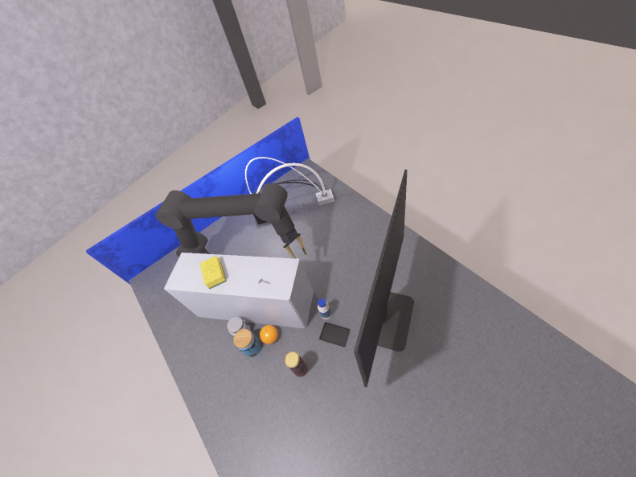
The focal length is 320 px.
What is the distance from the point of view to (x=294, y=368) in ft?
3.456

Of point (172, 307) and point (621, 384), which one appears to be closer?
point (621, 384)

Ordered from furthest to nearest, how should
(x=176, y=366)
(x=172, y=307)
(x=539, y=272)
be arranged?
(x=539, y=272), (x=172, y=307), (x=176, y=366)

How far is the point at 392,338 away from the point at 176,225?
88.1cm

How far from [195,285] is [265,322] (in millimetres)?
315

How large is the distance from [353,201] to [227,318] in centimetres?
80.8

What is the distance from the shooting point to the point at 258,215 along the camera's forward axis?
1.140 m

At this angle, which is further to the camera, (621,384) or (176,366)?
(176,366)

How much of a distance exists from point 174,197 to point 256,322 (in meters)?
0.582

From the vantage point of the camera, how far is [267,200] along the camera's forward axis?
108.9 centimetres

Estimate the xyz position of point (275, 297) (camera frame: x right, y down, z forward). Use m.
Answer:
(-0.143, 0.196, 1.063)

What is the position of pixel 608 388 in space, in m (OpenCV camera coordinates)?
(0.878, 0.455, 0.969)

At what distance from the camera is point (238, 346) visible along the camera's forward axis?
1.145m

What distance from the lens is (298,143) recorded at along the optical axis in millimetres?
1758

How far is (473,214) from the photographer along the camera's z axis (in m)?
2.473

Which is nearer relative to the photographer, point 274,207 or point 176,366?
point 274,207

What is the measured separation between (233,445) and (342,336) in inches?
20.10

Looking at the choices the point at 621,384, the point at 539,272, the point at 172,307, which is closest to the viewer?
the point at 621,384

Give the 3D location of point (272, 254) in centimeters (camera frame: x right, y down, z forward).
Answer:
(-21.3, 7.5, 149.7)

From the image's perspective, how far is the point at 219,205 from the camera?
1.113 metres

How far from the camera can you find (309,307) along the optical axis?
4.254 ft

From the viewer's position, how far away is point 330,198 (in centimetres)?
159.9

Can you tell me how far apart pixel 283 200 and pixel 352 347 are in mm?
596
